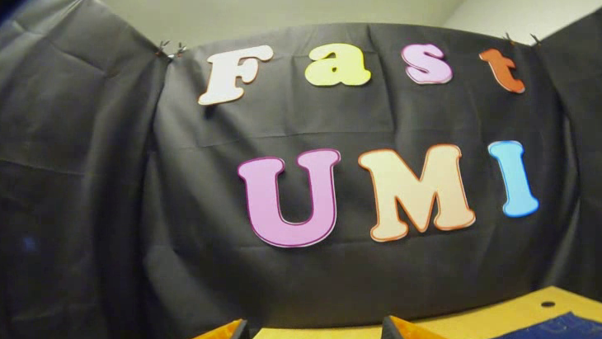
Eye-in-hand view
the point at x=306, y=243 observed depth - 73.6 cm
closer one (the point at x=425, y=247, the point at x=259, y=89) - The point at x=425, y=247
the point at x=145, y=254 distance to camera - 79.1 cm
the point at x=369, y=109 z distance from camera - 78.5 cm
